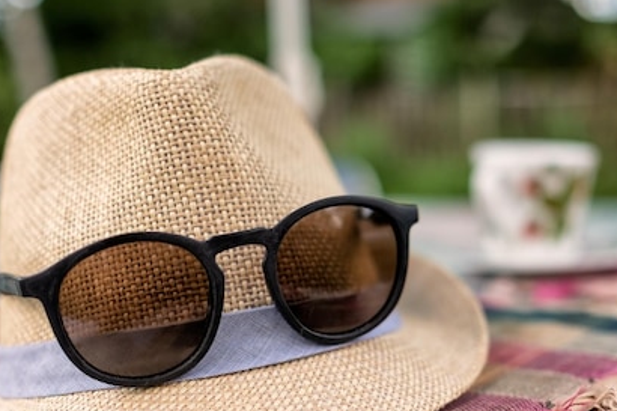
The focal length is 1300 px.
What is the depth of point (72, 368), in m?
0.487
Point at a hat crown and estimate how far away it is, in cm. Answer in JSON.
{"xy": [152, 170], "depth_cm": 48.6}
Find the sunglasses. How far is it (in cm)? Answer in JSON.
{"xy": [184, 286], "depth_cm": 47.5}
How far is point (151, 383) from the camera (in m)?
0.471
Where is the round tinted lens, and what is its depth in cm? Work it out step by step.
Pixel: (136, 307)
Edge pixels: (62, 319), (208, 297)
Size in the image = √((208 - 62)² + (319 - 297)²) = 148 px
Physical size ≈ 5.4 cm
Distance from the camera = focal length × physical size / size in the image = 1300 × 5.4 / 148 = 47.4 cm
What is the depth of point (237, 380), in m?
0.471
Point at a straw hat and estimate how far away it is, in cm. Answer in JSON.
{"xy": [193, 191], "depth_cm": 48.6}
